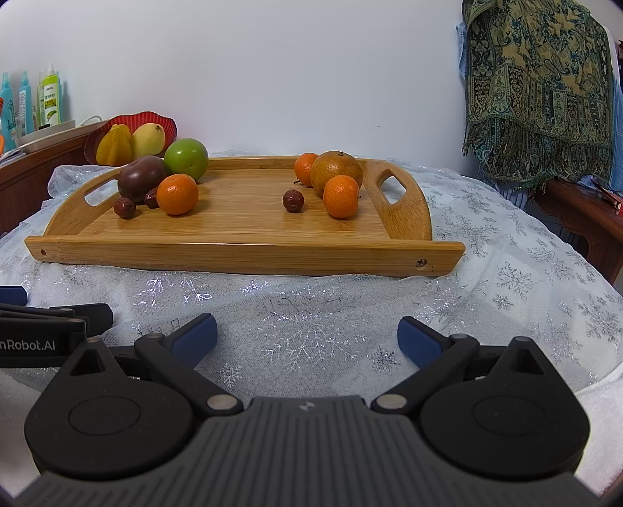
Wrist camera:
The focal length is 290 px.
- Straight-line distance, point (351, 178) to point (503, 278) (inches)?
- 6.1 inches.
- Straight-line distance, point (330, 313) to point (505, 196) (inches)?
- 24.4 inches.
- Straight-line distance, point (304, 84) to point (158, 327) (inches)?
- 24.8 inches.
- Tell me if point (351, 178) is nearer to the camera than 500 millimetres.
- Yep.
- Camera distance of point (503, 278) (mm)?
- 195 millimetres.
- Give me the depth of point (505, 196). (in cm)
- 56.0 centimetres.
